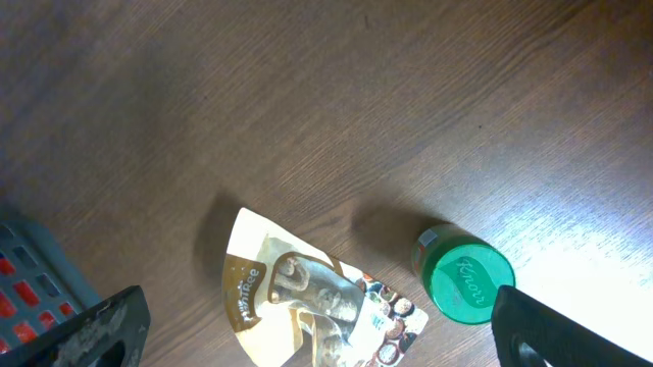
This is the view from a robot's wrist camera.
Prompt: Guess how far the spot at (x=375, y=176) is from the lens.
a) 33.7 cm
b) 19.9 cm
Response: a)

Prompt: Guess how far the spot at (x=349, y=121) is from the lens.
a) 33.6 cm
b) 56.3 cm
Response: a)

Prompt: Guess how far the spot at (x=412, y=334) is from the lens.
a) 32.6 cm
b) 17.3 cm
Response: a)

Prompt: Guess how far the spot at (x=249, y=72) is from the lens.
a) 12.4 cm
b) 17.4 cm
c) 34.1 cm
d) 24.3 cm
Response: c)

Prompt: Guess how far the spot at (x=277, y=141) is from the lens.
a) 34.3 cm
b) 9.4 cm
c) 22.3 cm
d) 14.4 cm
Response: a)

